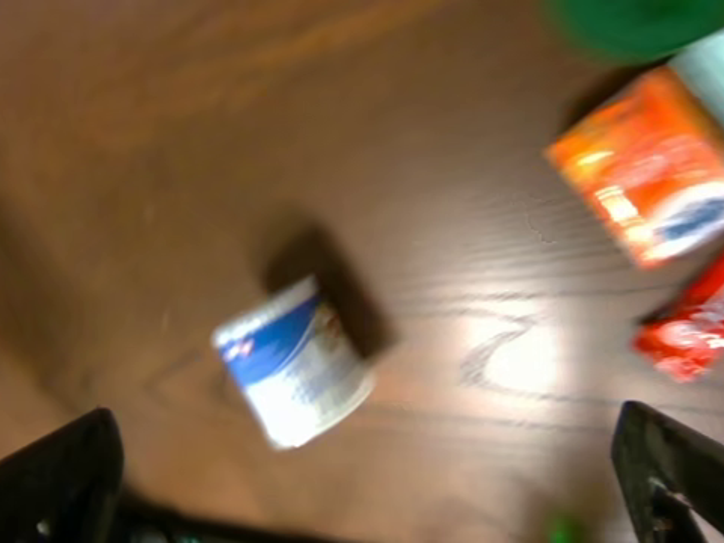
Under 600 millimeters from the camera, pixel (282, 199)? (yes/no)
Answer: Yes.
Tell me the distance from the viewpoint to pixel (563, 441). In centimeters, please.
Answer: 30.5 centimeters.
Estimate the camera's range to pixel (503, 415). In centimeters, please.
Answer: 31.7 centimeters.
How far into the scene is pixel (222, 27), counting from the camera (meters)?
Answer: 0.305 meters.
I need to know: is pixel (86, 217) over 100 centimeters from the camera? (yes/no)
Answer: No.
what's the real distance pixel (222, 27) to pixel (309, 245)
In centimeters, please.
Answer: 14.8 centimeters.
